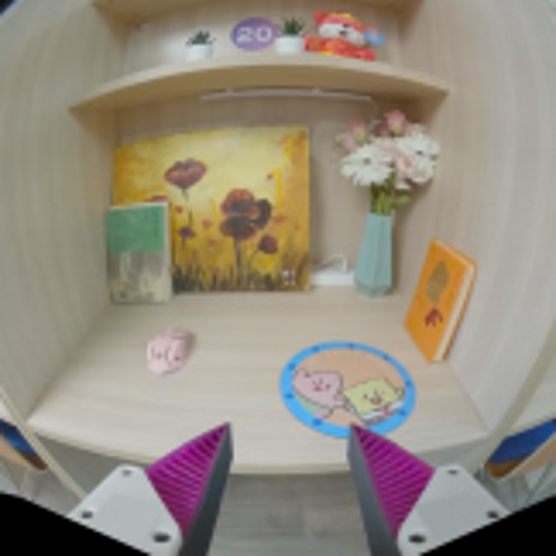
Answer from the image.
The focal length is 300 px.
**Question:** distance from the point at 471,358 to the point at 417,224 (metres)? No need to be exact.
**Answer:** My estimate is 0.34 m.

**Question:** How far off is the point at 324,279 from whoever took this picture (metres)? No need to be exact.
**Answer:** It's about 0.76 m away.

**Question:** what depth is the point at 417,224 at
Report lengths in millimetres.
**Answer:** 625 mm, roughly.

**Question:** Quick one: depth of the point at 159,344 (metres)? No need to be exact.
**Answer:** It's about 0.47 m away.

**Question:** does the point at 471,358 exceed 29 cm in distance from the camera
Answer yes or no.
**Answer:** Yes

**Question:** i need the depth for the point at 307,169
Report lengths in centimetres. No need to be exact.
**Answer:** The depth is 66 cm.

